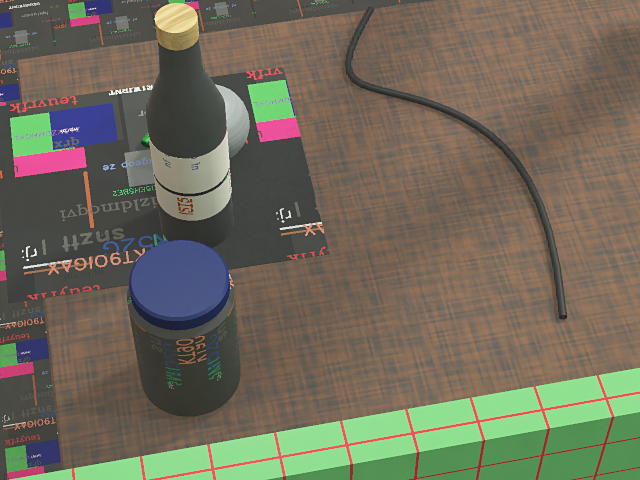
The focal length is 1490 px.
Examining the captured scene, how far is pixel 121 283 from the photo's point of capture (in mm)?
1193

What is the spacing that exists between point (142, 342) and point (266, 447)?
477mm

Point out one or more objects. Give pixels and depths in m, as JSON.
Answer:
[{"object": "bottle", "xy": [188, 136], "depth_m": 1.103}]

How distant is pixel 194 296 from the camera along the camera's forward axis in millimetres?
1027

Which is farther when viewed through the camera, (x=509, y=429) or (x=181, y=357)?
(x=181, y=357)

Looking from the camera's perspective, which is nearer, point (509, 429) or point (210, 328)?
point (509, 429)

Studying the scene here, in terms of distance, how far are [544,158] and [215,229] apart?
11.50 inches

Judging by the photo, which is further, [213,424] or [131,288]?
[213,424]

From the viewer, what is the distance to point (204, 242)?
1205 mm

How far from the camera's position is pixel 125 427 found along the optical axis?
3.649 ft

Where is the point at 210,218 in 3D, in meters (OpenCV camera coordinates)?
(-0.087, -0.017, 1.185)

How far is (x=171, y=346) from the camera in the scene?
103.7 centimetres

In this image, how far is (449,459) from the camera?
596mm

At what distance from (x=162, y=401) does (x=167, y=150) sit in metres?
0.187

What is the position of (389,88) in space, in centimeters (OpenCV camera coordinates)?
(6.2, -13.4, 132.4)

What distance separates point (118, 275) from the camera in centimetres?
119.7

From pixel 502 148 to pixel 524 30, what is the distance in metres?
0.151

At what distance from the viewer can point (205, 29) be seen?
8.815 feet
